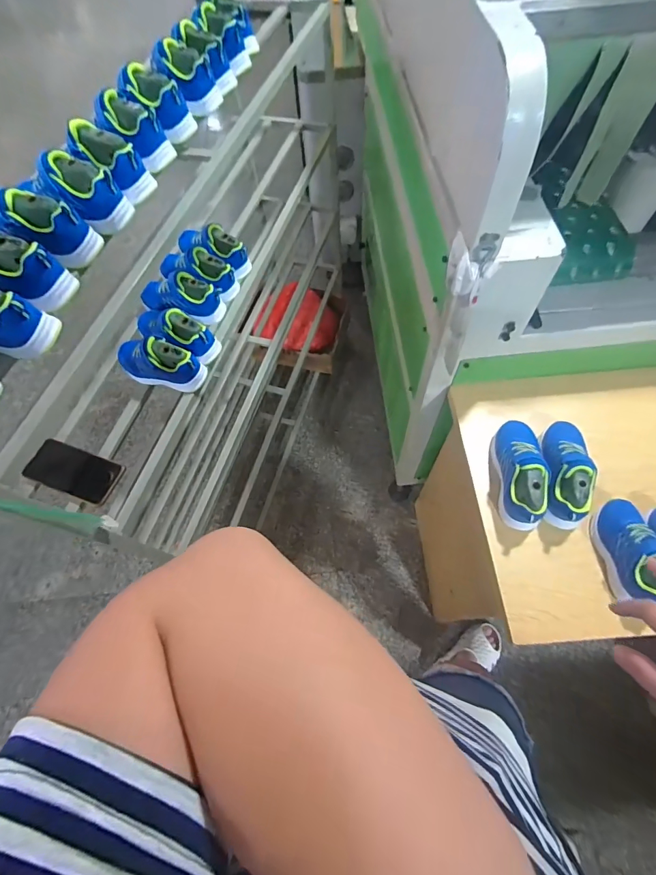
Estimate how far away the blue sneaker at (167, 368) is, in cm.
69.5
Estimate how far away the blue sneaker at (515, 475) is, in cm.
66.2
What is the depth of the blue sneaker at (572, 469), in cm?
65.6
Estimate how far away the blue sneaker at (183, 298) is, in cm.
75.5
